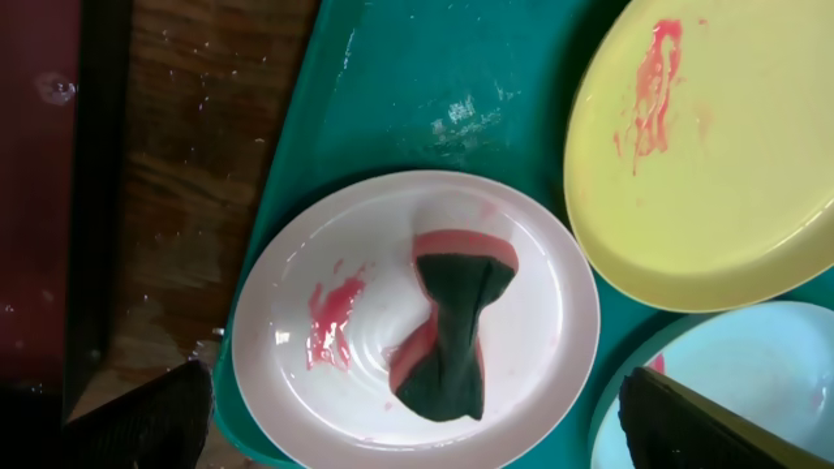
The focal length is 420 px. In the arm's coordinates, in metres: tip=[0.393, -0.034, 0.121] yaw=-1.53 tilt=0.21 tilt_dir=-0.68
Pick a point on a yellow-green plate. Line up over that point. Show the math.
Yellow-green plate: pixel (699, 151)
Going straight down, the gripper lands at: (383, 233)
Offset right in the picture ≈ 0.162 m
Offset up in the picture ≈ 0.039 m
Picture right, in the arm's axes = (cos(yaw), sin(yaw)) = (cos(-1.53), sin(-1.53)) = (0.041, -0.999)
Picture up, in the arm's axes = (-sin(yaw), cos(yaw)) = (0.999, 0.041)
Move = offset right × picture right + offset up × picture up = 0.162 × (0.041, -0.999) + 0.039 × (0.999, 0.041) = (0.046, -0.160) m
Goal = tip + move = (0.393, -0.034) + (0.046, -0.160) = (0.439, -0.194) m
Distance to move = √(0.046² + (-0.160)²) = 0.166 m
Lined up already (within 0.02 m)? 0.166 ≥ 0.02, so no
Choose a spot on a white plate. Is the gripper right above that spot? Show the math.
White plate: pixel (331, 416)
Going straight down, the gripper lands at: (383, 233)
Offset right in the picture ≈ -0.031 m
Offset up in the picture ≈ -0.109 m
Picture right, in the arm's axes = (cos(yaw), sin(yaw)) = (cos(-1.53), sin(-1.53)) = (0.041, -0.999)
Picture up, in the arm's axes = (-sin(yaw), cos(yaw)) = (0.999, 0.041)
Move = offset right × picture right + offset up × picture up = -0.031 × (0.041, -0.999) + (-0.109) × (0.999, 0.041) = (-0.110, 0.026) m
Goal = tip + move = (0.393, -0.034) + (-0.110, 0.026) = (0.283, -0.008) m
Distance to move = √((-0.110)² + 0.026²) = 0.113 m
Lined up (within 0.02 m)? 0.113 ≥ 0.02, so no
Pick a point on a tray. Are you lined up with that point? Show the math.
Tray: pixel (438, 80)
Going straight down, the gripper lands at: (383, 233)
Offset right in the picture ≈ 0.027 m
Offset up in the picture ≈ 0.072 m
Picture right, in the arm's axes = (cos(yaw), sin(yaw)) = (cos(-1.53), sin(-1.53)) = (0.041, -0.999)
Picture up, in the arm's axes = (-sin(yaw), cos(yaw)) = (0.999, 0.041)
Move = offset right × picture right + offset up × picture up = 0.027 × (0.041, -0.999) + 0.072 × (0.999, 0.041) = (0.073, -0.024) m
Goal = tip + move = (0.393, -0.034) + (0.073, -0.024) = (0.466, -0.058) m
Distance to move = √(0.073² + (-0.024)²) = 0.077 m
Lined up (within 0.02 m)? 0.077 ≥ 0.02, so no
